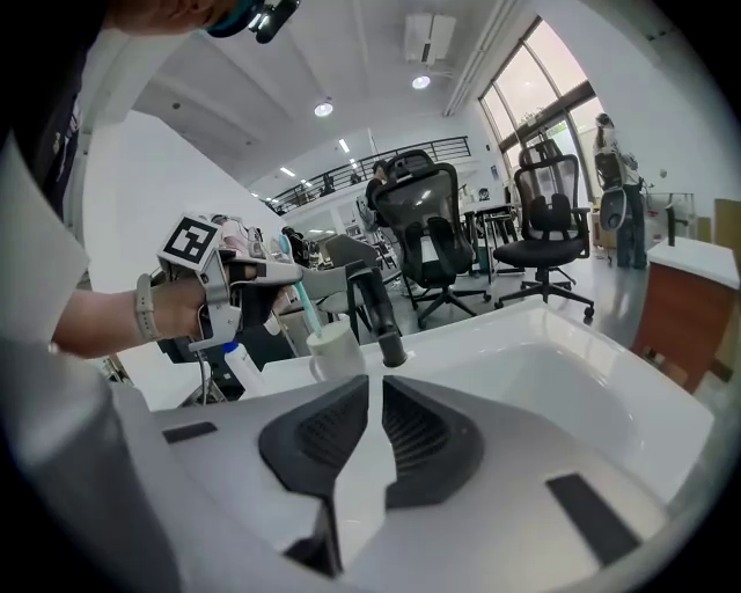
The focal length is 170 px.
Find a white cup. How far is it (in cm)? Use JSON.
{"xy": [336, 352], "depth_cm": 26.3}
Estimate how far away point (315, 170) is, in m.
5.042
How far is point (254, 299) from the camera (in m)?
0.220
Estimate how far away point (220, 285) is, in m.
0.156
